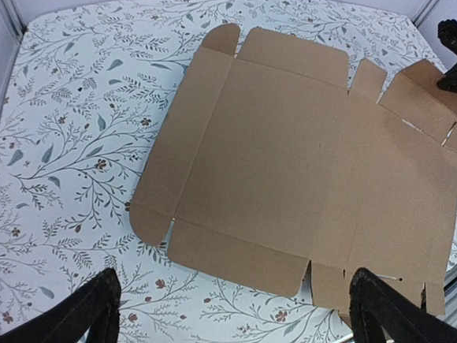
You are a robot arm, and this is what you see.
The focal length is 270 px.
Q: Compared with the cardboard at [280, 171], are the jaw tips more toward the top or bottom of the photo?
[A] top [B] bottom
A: B
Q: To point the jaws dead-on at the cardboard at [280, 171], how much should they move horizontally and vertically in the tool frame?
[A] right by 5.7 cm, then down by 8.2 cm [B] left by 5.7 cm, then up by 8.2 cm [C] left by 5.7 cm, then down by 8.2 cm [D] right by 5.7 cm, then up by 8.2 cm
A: A
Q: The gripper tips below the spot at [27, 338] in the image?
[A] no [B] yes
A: A
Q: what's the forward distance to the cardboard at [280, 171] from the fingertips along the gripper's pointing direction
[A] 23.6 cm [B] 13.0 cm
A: A
